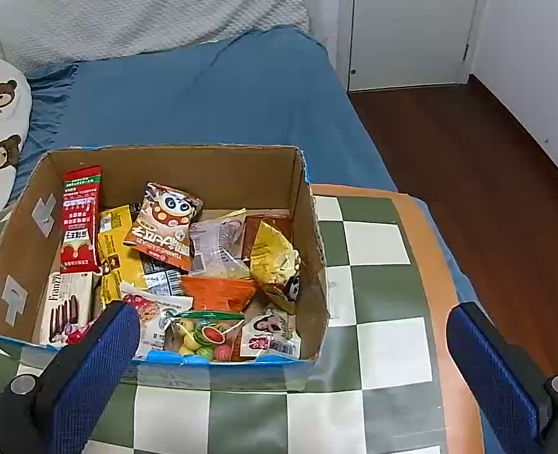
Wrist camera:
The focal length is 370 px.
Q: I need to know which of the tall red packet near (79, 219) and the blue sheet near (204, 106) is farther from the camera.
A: the blue sheet
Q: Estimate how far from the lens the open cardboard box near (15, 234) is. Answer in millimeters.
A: 354 mm
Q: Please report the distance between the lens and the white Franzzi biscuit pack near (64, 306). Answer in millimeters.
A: 366 mm
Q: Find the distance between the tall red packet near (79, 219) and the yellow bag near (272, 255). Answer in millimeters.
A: 241 mm
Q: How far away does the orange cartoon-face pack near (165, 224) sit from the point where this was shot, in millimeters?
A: 418 mm
